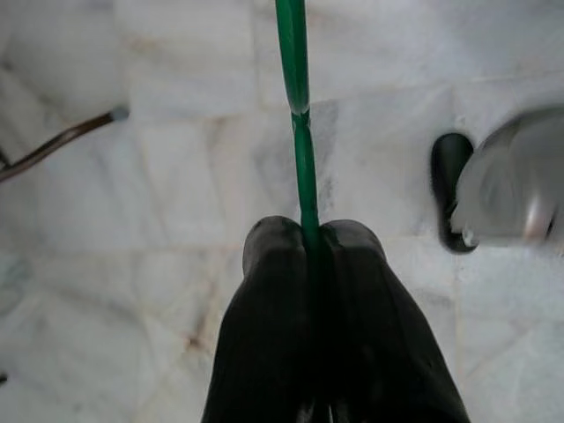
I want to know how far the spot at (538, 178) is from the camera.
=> 0.206 m
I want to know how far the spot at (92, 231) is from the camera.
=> 0.826 m
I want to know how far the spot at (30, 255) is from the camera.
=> 0.881 m
